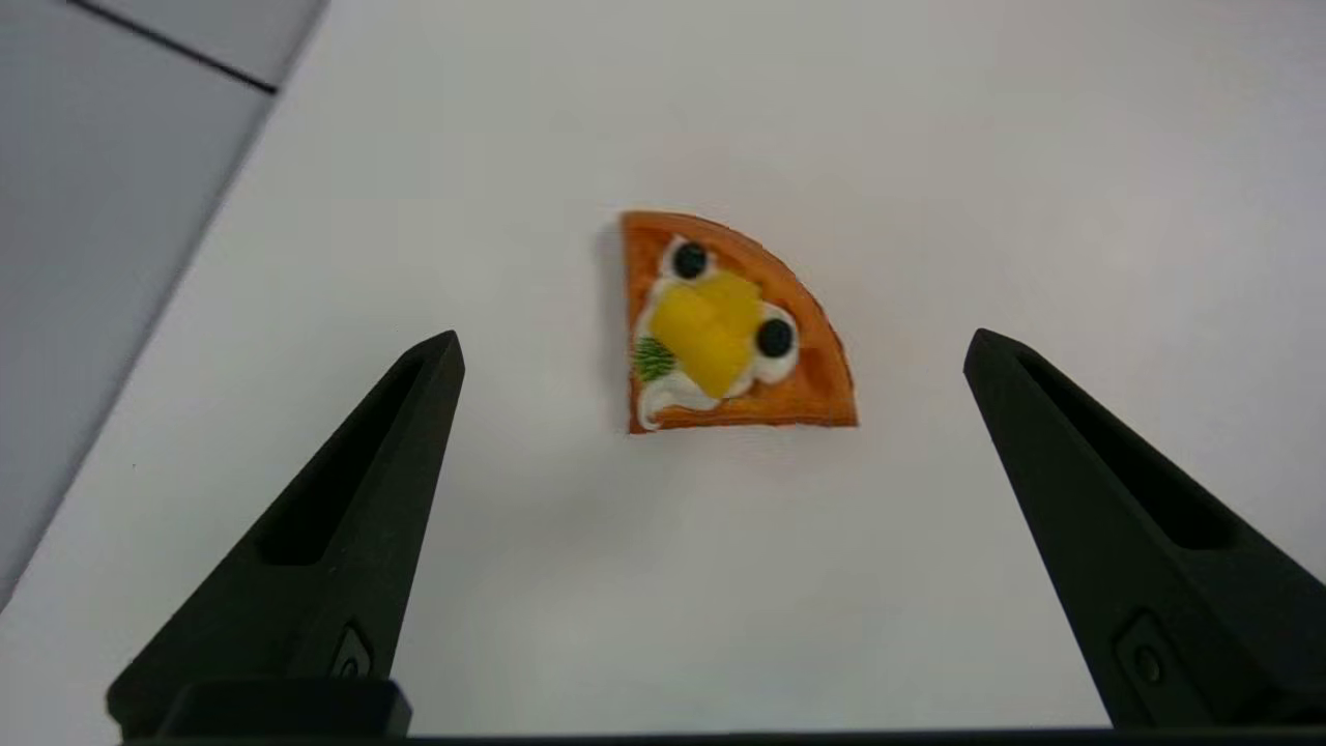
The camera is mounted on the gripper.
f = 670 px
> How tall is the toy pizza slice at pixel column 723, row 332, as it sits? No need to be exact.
6 centimetres
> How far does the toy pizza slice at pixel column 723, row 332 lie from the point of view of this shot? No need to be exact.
22 centimetres
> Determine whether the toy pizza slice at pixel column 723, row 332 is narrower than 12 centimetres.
yes
